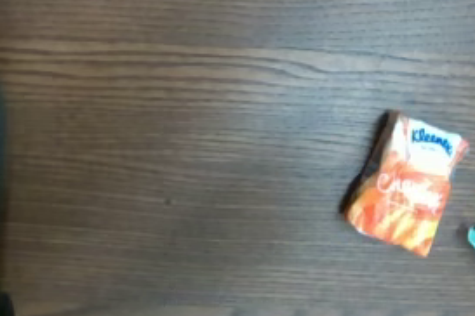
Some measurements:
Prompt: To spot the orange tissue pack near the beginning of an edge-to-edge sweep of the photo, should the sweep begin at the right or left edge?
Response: right

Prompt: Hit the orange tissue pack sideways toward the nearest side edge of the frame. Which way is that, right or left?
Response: right

